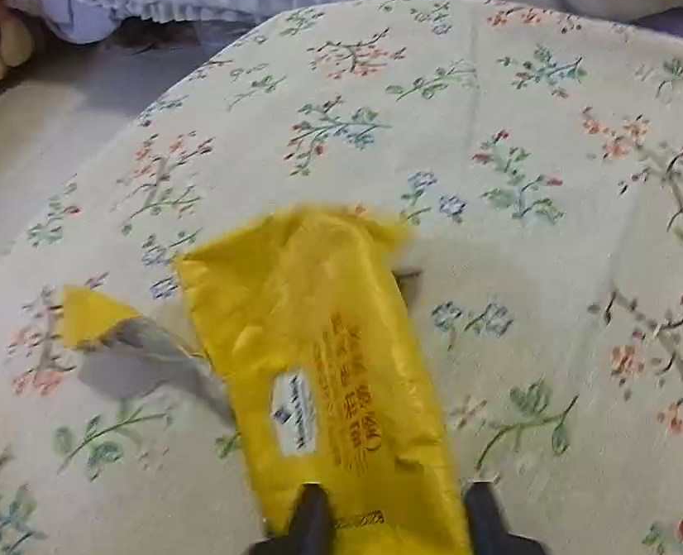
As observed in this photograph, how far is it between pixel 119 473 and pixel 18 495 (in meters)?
0.04

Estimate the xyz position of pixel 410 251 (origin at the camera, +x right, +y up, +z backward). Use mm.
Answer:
(22, 9, -167)

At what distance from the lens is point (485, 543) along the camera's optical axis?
0.274 feet

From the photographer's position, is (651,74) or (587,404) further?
(651,74)

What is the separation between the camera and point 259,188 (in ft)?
0.65

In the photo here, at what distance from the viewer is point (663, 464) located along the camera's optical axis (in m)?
0.11

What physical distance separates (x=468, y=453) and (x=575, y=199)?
0.10 metres

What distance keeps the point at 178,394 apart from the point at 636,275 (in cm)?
15.1

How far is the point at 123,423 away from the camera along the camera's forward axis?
143mm

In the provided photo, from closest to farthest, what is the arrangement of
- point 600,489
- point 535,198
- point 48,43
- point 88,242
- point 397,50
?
point 600,489 < point 535,198 < point 88,242 < point 397,50 < point 48,43

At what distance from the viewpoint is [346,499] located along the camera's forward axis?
0.10 meters

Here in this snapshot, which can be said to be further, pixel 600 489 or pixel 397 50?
pixel 397 50

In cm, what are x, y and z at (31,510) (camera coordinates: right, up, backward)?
(-10.2, -6.7, -12.9)

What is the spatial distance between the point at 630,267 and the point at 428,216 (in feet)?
0.23

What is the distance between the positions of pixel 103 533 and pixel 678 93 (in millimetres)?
296

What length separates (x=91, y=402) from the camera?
0.493 feet

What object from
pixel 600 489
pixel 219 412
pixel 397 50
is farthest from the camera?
pixel 397 50

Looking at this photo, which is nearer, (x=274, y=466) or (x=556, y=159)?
(x=274, y=466)

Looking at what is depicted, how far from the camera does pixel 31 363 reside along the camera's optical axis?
16.6 centimetres

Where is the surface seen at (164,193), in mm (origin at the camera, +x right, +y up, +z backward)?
(-77, 38, -211)

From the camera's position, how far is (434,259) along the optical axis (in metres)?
0.16

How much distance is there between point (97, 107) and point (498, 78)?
1023 millimetres

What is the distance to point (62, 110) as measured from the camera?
103.9 cm
